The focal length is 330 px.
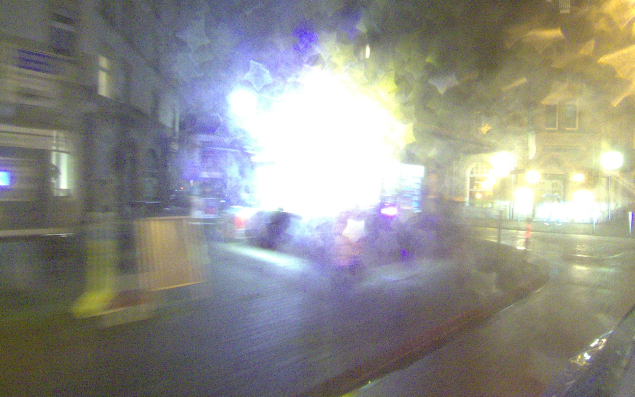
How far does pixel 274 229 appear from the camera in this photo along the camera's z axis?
8605 mm

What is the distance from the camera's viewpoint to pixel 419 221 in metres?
8.39

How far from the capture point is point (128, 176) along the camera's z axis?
19.1 meters

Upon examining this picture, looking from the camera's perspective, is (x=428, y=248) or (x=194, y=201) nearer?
(x=428, y=248)

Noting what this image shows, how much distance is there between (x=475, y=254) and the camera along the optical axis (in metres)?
8.00

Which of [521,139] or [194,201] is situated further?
[521,139]

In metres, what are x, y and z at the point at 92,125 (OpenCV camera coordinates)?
(-9.68, -3.01, 14.20)

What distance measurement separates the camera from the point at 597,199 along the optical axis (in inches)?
815

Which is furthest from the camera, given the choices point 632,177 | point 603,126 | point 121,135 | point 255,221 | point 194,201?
point 632,177

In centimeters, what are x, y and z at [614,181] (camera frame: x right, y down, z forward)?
(1990, -112, 2285)

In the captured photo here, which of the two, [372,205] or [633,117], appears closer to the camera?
[372,205]

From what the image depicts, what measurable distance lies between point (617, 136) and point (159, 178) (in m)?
32.6

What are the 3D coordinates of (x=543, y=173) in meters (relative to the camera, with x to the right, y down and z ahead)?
(14.26, -1.50, 21.37)

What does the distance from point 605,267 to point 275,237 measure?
7545 millimetres

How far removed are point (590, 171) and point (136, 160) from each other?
27.0m

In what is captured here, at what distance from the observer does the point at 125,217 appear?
598 inches

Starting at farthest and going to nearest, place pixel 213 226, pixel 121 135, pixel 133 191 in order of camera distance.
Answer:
pixel 133 191 → pixel 121 135 → pixel 213 226

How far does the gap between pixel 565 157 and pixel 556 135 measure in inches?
67.7

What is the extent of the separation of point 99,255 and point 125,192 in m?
11.8

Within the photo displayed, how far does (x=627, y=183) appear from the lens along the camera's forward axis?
87.9 ft

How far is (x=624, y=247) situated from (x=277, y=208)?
1053cm

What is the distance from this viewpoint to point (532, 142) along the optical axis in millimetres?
20708

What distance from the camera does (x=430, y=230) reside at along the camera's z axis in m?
8.75
